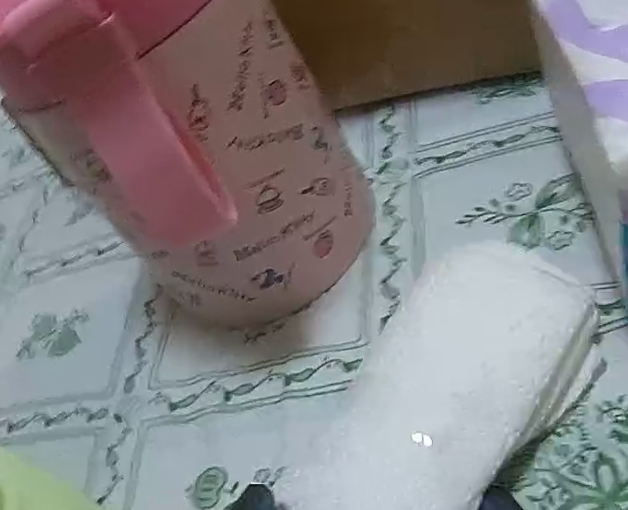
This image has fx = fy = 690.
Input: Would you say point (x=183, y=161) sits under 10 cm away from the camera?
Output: No
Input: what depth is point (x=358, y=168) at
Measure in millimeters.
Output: The depth is 250 mm.
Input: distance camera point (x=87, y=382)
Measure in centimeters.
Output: About 25.3 cm from the camera.
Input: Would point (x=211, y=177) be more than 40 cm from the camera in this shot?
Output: No
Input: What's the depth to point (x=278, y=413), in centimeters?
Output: About 20.7 cm from the camera.
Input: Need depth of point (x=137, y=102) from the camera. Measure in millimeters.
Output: Estimated at 163 mm.
